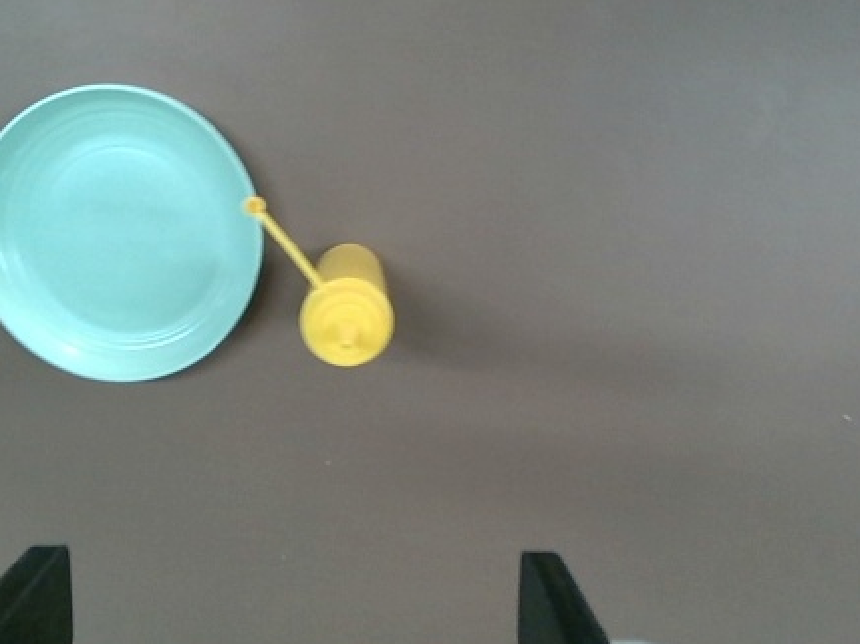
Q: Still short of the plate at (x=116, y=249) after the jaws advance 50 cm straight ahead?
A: No
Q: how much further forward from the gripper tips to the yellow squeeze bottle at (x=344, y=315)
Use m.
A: 0.23 m
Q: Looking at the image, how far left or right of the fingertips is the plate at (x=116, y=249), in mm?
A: Left by 150 mm
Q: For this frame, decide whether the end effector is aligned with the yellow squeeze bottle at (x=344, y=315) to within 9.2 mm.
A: No
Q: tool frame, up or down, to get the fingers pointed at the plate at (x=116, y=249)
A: Up
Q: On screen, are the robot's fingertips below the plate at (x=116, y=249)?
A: Yes
